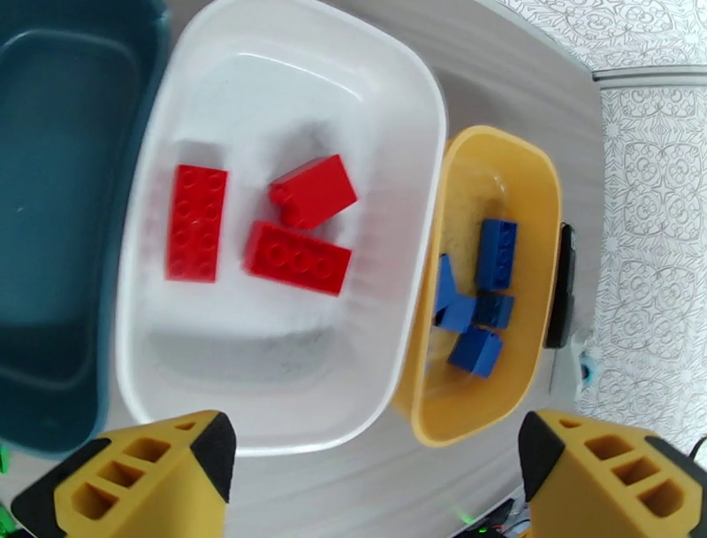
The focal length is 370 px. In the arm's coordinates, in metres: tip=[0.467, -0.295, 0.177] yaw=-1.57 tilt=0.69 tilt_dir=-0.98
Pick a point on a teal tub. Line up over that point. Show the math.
Teal tub: pixel (53, 221)
Spot straight below the gripper: (224, 316)
Offset right in the picture ~ -0.108 m
Offset up in the picture ~ 0.064 m
Picture right, in the arm's axes = (cos(yaw), sin(yaw)) = (cos(-1.57), sin(-1.57)) = (0.001, -1.000)
Picture up, in the arm's axes = (-sin(yaw), cos(yaw)) = (1.000, 0.001)
Move = offset right * picture right + offset up * picture up = -0.108 * (0.001, -1.000) + 0.064 * (1.000, 0.001) = (0.064, 0.108) m
New position = tip + move = (0.467, -0.295) + (0.064, 0.108) = (0.531, -0.187) m
Distance to move = sqrt(0.064**2 + 0.108**2) = 0.126 m
Lined up before moving (within 0.02 m)? 0.126 >= 0.02, so no
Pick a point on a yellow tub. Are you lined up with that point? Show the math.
Yellow tub: pixel (530, 159)
Spot straight below the gripper: (224, 316)
Offset right in the picture ~ 0.225 m
Offset up in the picture ~ 0.112 m
Picture right, in the arm's axes = (cos(yaw), sin(yaw)) = (cos(-1.57), sin(-1.57)) = (0.001, -1.000)
Picture up, in the arm's axes = (-sin(yaw), cos(yaw)) = (1.000, 0.001)
Move = offset right * picture right + offset up * picture up = 0.225 * (0.001, -1.000) + 0.112 * (1.000, 0.001) = (0.112, -0.225) m
New position = tip + move = (0.467, -0.295) + (0.112, -0.225) = (0.579, -0.520) m
Distance to move = sqrt(0.112**2 + (-0.225)**2) = 0.251 m
Lined up (within 0.02 m)? 0.251 >= 0.02, so no
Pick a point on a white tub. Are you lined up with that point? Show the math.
White tub: pixel (424, 115)
Spot straight below the gripper: (224, 316)
Offset right in the picture ~ 0.105 m
Offset up in the picture ~ 0.123 m
Picture right, in the arm's axes = (cos(yaw), sin(yaw)) = (cos(-1.57), sin(-1.57)) = (0.001, -1.000)
Picture up, in the arm's axes = (-sin(yaw), cos(yaw)) = (1.000, 0.001)
Move = offset right * picture right + offset up * picture up = 0.105 * (0.001, -1.000) + 0.123 * (1.000, 0.001) = (0.123, -0.105) m
New position = tip + move = (0.467, -0.295) + (0.123, -0.105) = (0.590, -0.400) m
Distance to move = sqrt(0.123**2 + (-0.105)**2) = 0.162 m
Lined up (within 0.02 m)? 0.162 >= 0.02, so no
